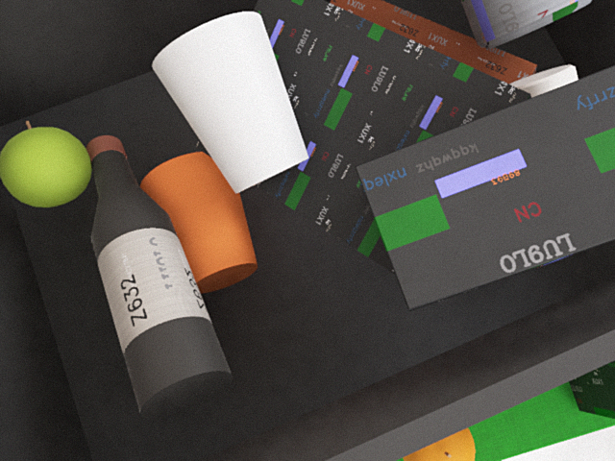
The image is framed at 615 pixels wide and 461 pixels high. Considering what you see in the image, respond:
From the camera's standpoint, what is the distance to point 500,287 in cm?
49.3

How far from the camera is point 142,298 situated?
0.336 meters

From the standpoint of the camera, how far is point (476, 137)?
0.297 m

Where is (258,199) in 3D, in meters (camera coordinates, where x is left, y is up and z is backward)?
(0.048, 0.031, -0.510)

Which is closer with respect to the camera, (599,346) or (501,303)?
(599,346)

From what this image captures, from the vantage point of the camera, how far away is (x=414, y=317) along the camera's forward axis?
0.486 m

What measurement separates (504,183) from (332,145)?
0.129 metres

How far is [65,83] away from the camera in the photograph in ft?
1.649

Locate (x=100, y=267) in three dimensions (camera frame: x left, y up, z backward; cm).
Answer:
(14.6, -2.6, -36.8)

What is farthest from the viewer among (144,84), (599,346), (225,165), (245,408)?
(144,84)

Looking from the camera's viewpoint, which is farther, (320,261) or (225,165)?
(320,261)

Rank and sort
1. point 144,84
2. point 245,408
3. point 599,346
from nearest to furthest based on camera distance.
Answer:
1. point 599,346
2. point 245,408
3. point 144,84

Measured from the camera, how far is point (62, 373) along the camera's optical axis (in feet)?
1.535

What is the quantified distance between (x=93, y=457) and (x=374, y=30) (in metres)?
0.422

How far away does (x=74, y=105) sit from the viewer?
531 mm

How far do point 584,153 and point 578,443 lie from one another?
1024 mm

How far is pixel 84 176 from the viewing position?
0.408m

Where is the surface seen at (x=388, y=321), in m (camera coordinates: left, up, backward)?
(-0.076, -0.085, -0.485)

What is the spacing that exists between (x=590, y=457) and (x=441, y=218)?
3.450 feet

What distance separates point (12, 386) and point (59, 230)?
6.55 inches

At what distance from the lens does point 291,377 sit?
0.474 metres

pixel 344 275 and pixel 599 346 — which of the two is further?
pixel 344 275

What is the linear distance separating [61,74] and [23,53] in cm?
4.6
